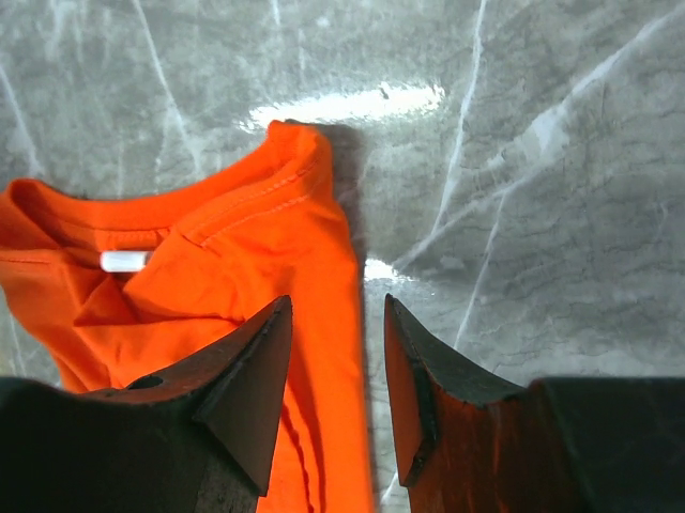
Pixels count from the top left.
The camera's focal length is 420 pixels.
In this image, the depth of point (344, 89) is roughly 15cm.
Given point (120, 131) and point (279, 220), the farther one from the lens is point (120, 131).
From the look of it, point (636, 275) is 14cm from the camera.
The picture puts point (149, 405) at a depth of 5cm.
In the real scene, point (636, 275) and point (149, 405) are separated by 15cm, point to point.
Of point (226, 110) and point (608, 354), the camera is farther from point (226, 110).
